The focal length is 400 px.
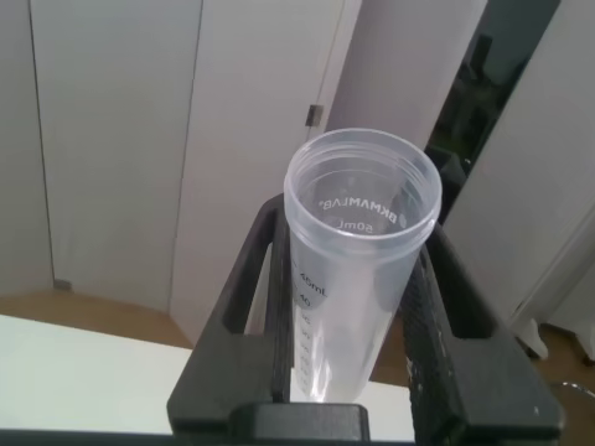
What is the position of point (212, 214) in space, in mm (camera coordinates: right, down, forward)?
(-229, -22, 1099)

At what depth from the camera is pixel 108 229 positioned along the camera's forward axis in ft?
4.152

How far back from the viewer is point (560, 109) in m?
1.117

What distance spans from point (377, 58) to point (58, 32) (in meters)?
0.760

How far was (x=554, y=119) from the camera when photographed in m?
1.134

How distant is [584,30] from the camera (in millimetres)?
1014

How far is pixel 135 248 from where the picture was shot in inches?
50.87

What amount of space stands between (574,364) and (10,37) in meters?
2.215

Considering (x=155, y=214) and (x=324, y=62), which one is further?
(x=155, y=214)

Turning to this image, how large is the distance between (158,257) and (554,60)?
4.235 ft

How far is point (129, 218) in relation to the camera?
4.060 feet

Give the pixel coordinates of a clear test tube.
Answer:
(352, 266)

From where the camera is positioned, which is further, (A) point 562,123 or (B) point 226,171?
(A) point 562,123

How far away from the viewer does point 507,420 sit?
6.1cm

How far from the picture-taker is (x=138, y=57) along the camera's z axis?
38.91 inches

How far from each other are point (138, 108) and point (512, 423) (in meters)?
1.137

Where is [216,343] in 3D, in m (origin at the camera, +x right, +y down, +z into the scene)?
(-0.015, 0.023, 0.076)

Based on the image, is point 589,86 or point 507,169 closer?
point 589,86
